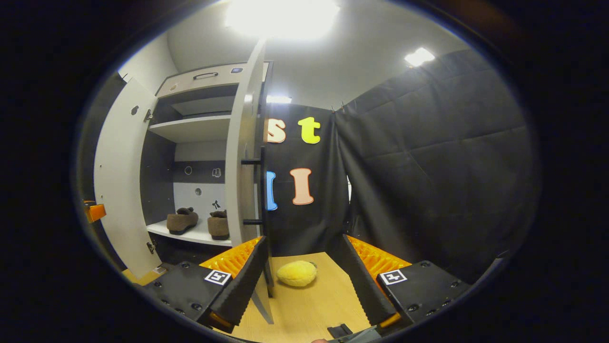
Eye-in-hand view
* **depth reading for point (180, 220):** 37.6 cm
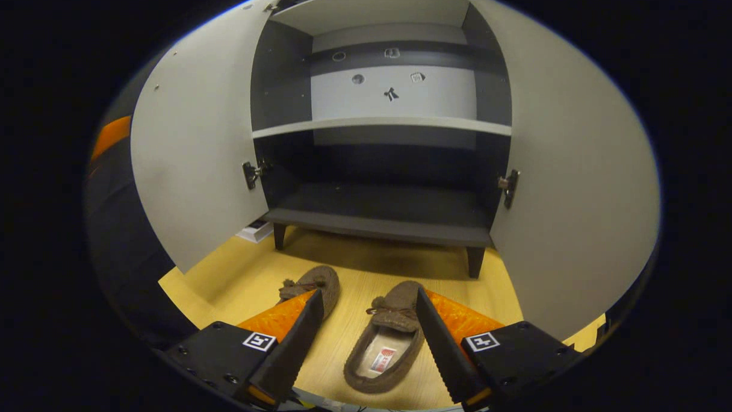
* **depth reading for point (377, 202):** 40.7 cm
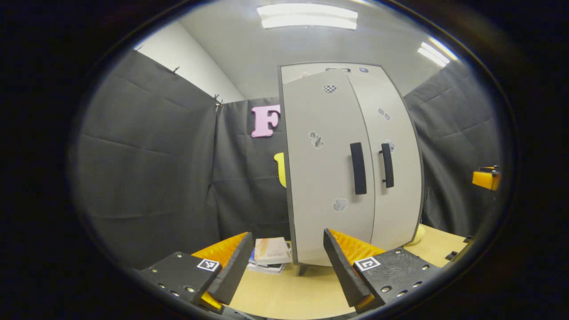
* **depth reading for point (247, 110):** 130.7 cm
